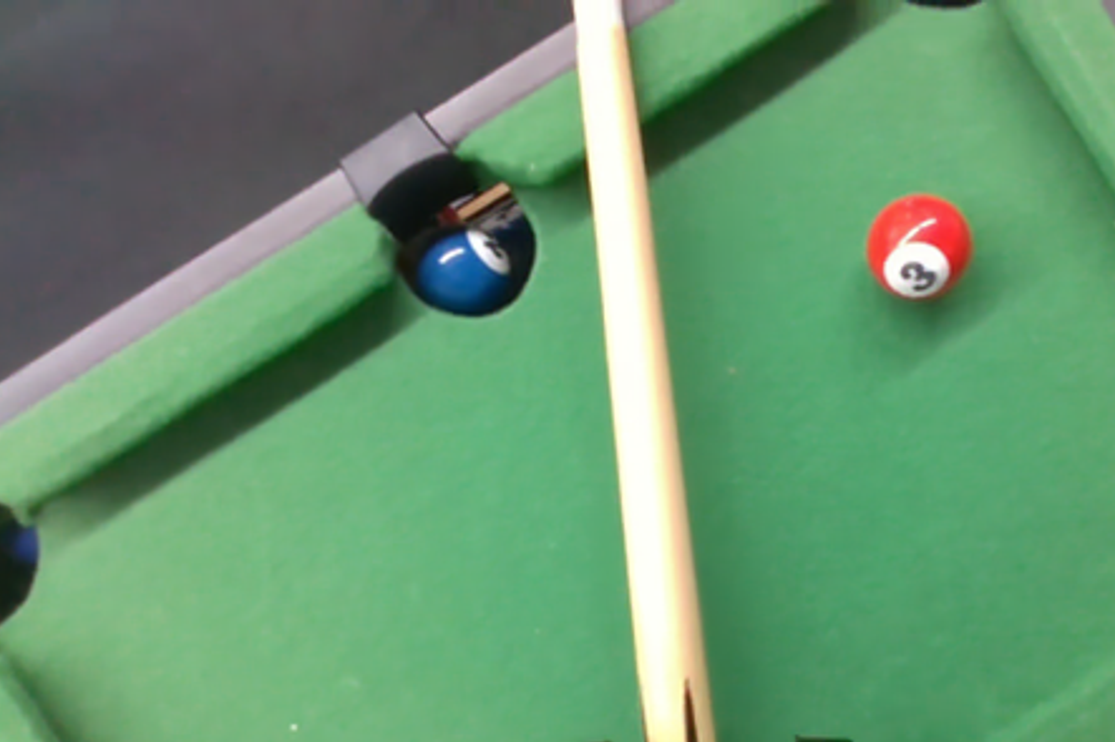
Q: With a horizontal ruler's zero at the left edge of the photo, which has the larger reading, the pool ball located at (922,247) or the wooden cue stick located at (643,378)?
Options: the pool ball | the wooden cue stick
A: the pool ball
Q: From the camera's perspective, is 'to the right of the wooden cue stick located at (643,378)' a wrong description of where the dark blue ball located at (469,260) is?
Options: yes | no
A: yes
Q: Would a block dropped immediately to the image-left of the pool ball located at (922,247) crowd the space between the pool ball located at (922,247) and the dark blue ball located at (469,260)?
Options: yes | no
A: yes
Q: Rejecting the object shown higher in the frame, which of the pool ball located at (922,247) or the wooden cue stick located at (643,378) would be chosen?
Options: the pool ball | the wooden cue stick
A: the wooden cue stick
